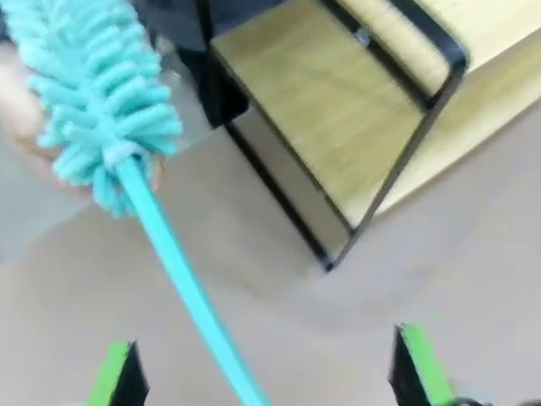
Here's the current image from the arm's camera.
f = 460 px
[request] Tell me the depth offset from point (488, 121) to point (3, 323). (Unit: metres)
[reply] Seen from the camera, point (3, 323) lies further off than point (488, 121) by about 0.11 m.
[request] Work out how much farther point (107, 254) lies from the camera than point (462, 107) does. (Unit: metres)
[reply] Taking point (462, 107) as the reference, point (107, 254) is farther away by 0.13 m.
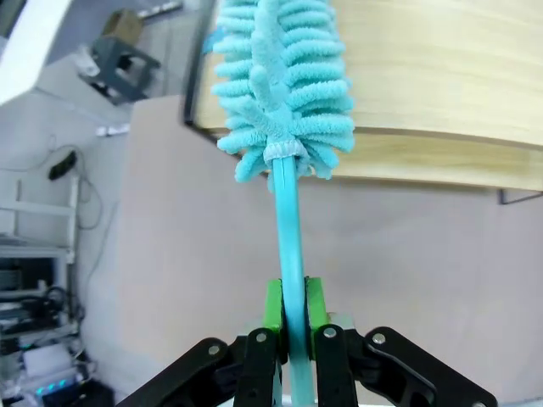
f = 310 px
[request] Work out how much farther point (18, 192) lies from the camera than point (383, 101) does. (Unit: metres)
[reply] Taking point (383, 101) as the reference, point (18, 192) is farther away by 1.88 m.
